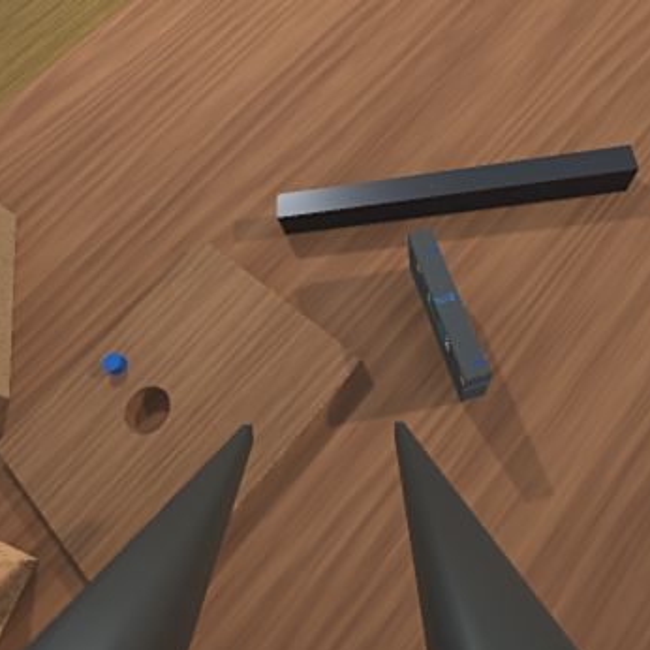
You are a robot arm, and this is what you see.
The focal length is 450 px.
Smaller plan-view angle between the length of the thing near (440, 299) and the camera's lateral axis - 76°
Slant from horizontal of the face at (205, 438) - 0°
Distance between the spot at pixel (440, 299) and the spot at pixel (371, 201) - 3.5 inches
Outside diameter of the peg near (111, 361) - 0.5 inches
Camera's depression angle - 62°
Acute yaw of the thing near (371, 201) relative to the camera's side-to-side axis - 0°
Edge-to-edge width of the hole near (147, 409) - 1.1 inches
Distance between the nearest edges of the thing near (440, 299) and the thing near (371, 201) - 1.4 inches
